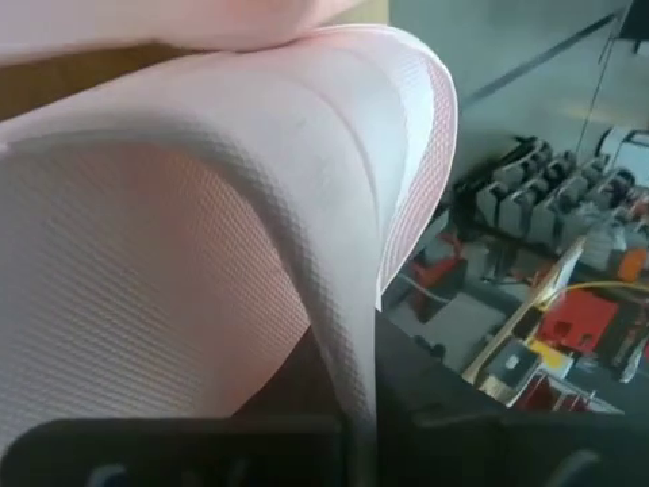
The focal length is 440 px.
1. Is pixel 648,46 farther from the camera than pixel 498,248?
Yep.
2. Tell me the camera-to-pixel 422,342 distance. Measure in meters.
2.48m.
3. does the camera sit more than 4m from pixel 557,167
Nope.
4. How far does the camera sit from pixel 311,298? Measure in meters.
0.08m.
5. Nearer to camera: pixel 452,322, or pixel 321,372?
Pixel 321,372.
